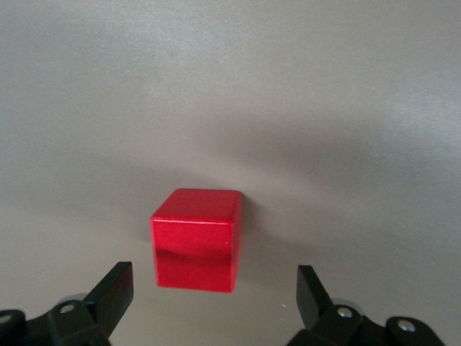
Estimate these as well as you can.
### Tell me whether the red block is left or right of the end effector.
Left.

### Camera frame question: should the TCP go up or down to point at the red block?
Up.

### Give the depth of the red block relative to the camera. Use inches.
6.2 in.

